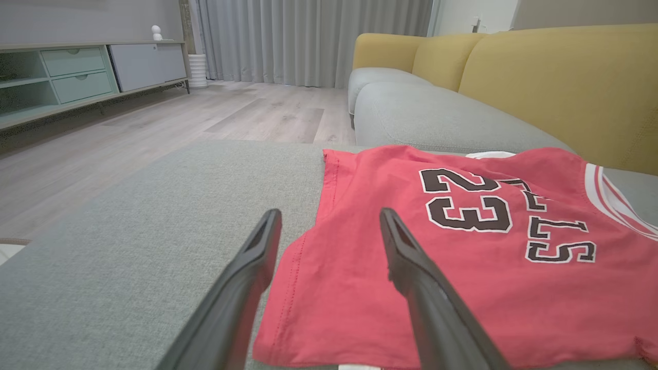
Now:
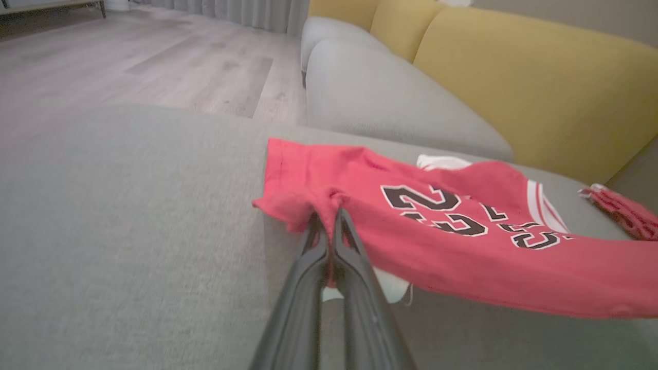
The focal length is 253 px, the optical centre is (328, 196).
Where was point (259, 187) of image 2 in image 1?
[315, 184]
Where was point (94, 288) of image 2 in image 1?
[192, 248]
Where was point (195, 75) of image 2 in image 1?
[259, 129]
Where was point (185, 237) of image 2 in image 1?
[258, 217]
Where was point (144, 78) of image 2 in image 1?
[219, 134]
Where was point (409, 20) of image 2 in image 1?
[449, 54]
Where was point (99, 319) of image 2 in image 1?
[195, 268]
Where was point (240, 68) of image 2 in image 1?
[296, 119]
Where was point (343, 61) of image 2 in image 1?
[386, 96]
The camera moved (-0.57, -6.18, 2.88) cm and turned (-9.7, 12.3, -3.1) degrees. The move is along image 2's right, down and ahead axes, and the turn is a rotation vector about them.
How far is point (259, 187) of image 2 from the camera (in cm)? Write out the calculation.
Match in image 1: (315, 184)
Lens distortion: small
Corrected for the turn = (315, 184) rotated by (9.7, -12.3, 3.1) degrees = (260, 137)
Parallax in y = 137 - 187 = -50 px
Pixels from centre = 137 - 196 = -59 px
Depth = (focal length × move down - pixels from centre × move ahead) / parallax = (253 × (-6.18) - (-59) × 2.88) / (-50) = (-1563.54 - (-169.92)) / (-50) = -1393.62 / (-50) = 27.9 cm
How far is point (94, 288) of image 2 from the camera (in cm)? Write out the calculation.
Match in image 1: (192, 248)
Lens distortion: too large to triangulate
Depth ≈ 17.0 cm
